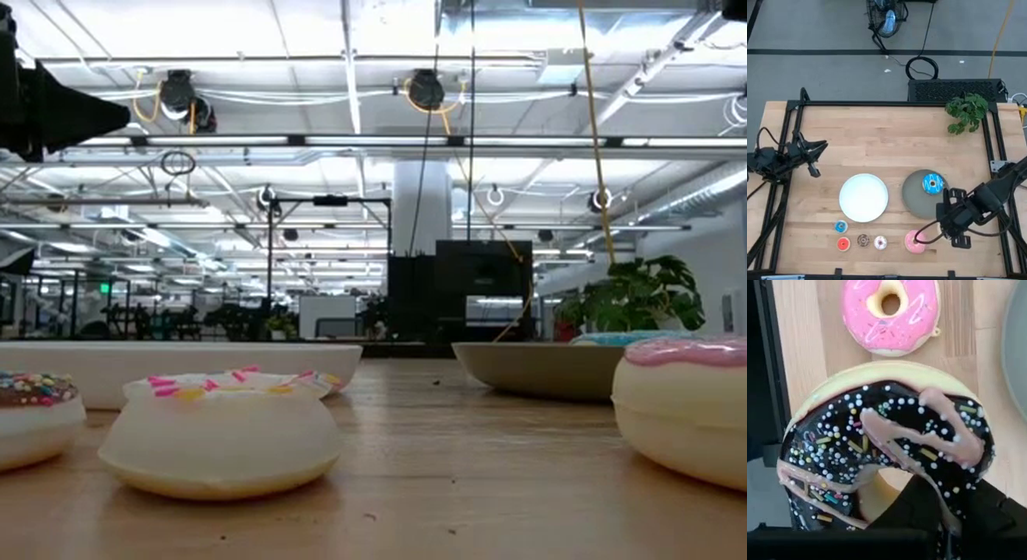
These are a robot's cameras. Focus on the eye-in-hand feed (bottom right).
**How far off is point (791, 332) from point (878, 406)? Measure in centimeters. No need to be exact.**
23 cm

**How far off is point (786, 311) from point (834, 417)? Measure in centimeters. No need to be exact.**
23 cm

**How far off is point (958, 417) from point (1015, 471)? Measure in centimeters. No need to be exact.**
19 cm

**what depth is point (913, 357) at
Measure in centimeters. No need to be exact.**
24 cm

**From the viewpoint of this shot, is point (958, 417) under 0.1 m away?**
Yes

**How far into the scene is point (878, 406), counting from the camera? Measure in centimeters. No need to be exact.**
8 cm

